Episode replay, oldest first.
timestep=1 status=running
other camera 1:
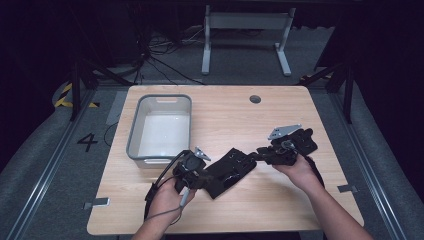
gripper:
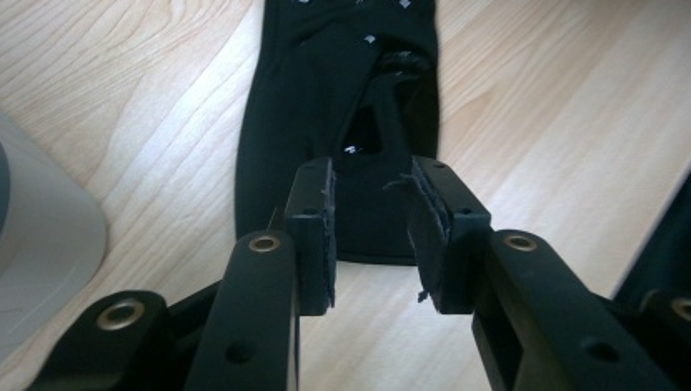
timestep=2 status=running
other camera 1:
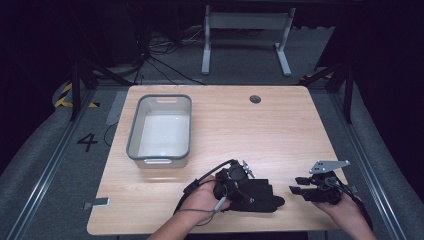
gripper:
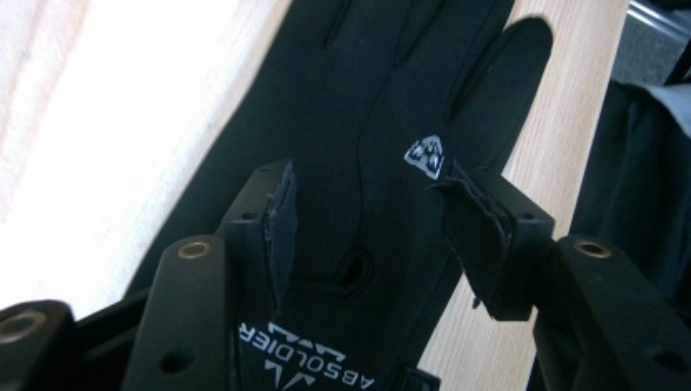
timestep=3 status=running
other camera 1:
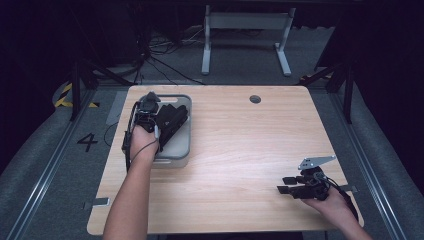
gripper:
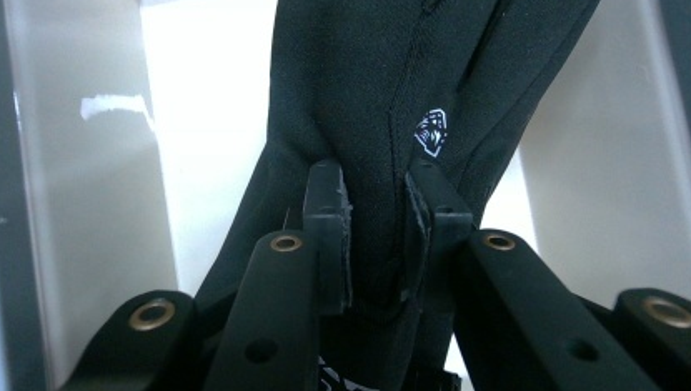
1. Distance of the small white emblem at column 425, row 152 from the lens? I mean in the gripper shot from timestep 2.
0.140 metres
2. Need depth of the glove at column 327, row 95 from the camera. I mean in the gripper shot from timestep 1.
0.181 metres
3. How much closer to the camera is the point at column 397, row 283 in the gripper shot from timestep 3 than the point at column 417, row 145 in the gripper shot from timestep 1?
0.083 metres
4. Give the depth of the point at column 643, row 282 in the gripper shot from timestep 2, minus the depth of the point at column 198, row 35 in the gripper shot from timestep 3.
-0.115 metres
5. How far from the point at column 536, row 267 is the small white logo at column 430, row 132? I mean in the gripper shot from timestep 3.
0.051 metres
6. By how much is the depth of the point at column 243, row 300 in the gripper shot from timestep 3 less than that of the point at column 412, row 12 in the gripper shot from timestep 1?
0.142 metres
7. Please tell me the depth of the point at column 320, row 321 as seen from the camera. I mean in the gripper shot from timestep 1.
0.169 metres
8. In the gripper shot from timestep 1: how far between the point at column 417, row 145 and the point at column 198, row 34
0.131 metres
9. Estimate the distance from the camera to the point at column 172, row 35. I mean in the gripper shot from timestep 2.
0.146 metres
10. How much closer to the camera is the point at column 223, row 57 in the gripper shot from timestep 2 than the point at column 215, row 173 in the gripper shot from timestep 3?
0.024 metres
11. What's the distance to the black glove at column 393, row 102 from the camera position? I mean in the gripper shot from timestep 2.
0.146 metres
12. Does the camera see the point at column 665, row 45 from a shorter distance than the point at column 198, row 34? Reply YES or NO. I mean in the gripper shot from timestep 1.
NO
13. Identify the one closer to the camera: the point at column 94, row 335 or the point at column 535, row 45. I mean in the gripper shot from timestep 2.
The point at column 94, row 335
